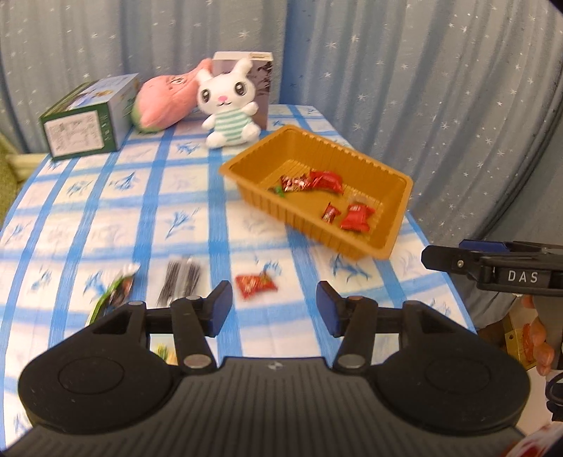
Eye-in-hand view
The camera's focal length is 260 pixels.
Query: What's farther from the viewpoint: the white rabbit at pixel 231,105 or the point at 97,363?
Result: white rabbit at pixel 231,105
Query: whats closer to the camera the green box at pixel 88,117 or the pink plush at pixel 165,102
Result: green box
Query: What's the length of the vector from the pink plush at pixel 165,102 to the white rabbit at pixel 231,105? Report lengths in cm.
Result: 16.9
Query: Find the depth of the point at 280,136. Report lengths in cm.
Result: 49.0
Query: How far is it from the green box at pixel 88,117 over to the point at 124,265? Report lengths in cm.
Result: 36.6
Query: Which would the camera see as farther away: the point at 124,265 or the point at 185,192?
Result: point at 185,192
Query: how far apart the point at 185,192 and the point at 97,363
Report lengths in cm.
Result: 41.6
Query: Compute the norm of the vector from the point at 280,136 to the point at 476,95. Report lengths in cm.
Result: 81.1
